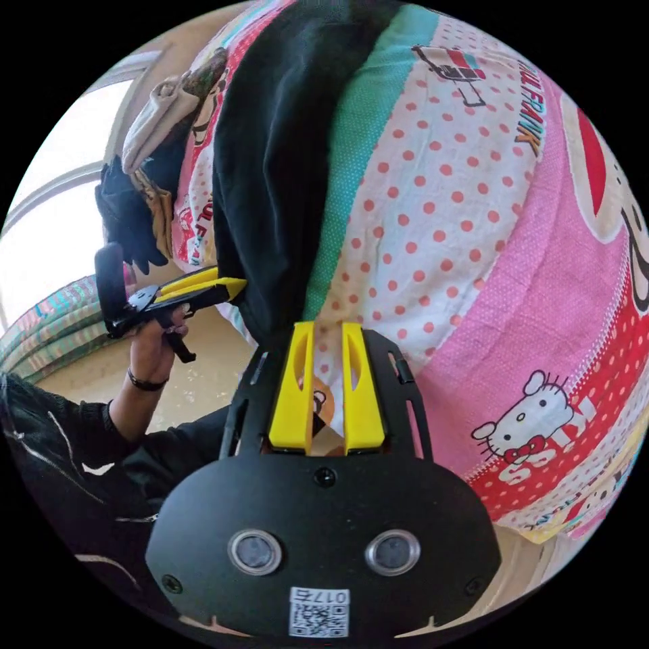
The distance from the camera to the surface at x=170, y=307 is 165 mm.
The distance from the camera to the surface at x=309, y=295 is 179 mm.
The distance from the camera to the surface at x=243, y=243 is 161 mm.
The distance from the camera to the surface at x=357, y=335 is 107 mm.
